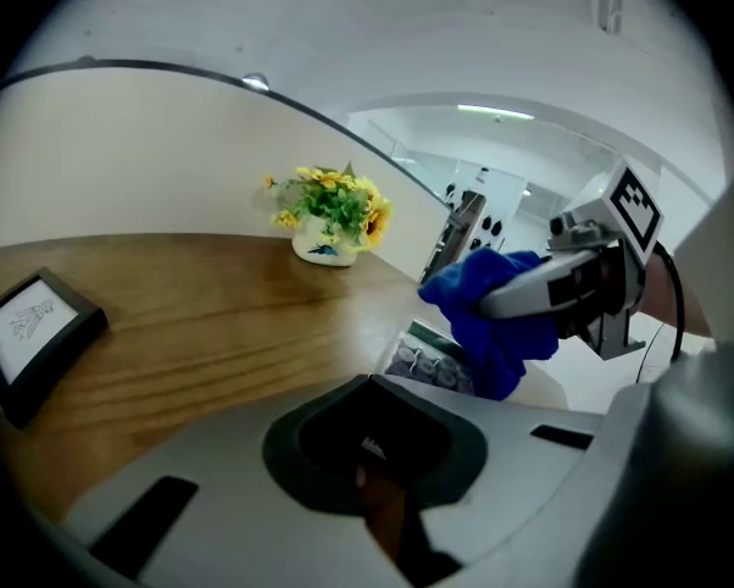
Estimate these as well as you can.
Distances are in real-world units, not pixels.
dist point <441, 143> to point <254, 129>:
395.8cm.
cloth pixel:
<496, 325>
front-most of point <393, 123>, point <233, 310>:
Point <233, 310>.
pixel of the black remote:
No black remote in view.
